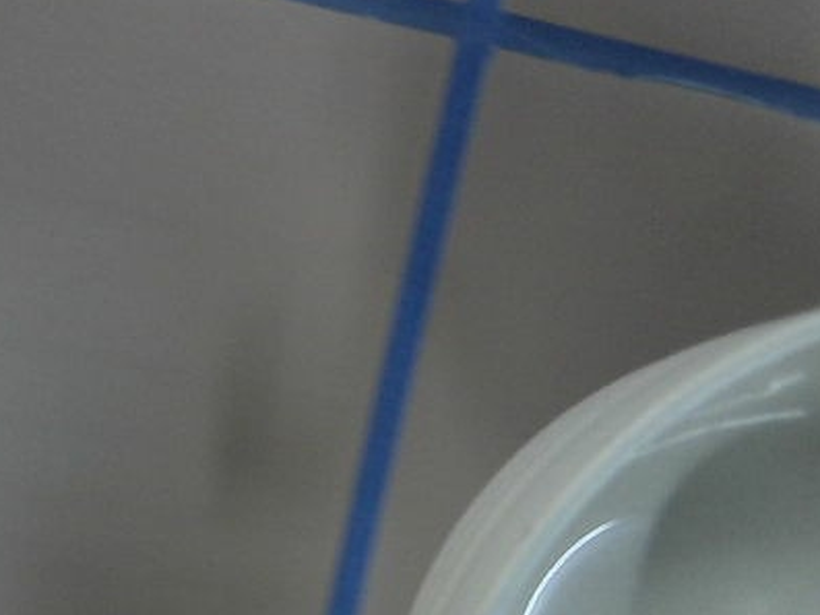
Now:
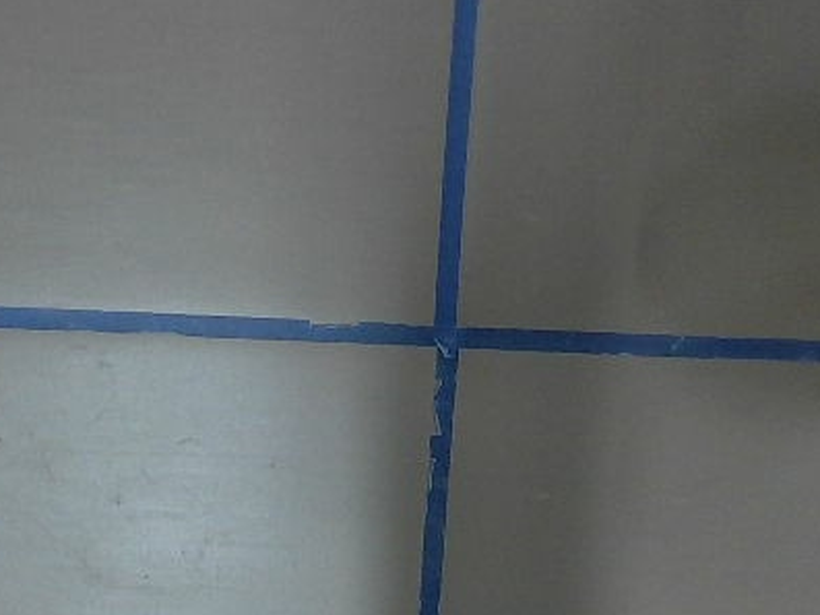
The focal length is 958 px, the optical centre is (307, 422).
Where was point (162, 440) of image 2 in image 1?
out of view
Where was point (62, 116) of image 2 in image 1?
out of view
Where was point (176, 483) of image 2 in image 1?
out of view
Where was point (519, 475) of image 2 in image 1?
out of view
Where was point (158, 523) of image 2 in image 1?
out of view
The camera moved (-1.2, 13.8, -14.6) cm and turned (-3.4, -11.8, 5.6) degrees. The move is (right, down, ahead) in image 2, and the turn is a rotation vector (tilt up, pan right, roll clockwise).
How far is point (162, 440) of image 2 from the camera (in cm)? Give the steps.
Match in image 1: out of view, so can't triangulate
Estimated depth ≈ 45.0 cm
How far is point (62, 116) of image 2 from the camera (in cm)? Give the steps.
Match in image 1: out of view, so can't triangulate
Estimated depth ≈ 42.2 cm
